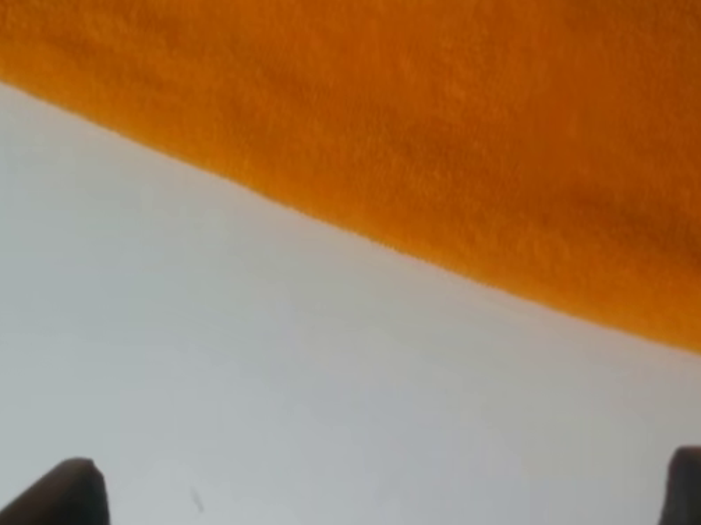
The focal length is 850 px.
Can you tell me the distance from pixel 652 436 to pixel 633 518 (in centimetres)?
2.3

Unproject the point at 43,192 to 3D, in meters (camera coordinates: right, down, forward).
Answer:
(-0.095, -0.021, 0.262)

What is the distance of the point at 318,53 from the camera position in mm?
238

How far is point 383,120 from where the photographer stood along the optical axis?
0.24 m

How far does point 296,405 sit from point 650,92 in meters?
0.13

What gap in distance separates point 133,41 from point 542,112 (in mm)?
117

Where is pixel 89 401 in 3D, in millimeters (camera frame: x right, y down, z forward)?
(-80, 43, 261)

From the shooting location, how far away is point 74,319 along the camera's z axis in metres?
0.26

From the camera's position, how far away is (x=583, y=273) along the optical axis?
0.747 feet

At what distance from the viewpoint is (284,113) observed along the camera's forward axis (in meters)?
0.24

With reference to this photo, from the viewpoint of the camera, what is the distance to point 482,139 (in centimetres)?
23.3

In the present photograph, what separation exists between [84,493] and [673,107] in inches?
7.19

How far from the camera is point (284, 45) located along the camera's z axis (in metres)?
0.24

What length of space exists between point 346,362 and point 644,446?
0.09m

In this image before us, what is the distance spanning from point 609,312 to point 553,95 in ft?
0.20

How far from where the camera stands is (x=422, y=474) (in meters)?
0.24

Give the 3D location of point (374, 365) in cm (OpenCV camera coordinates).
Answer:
(0.7, 3.0, 24.5)

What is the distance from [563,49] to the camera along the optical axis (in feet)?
0.75
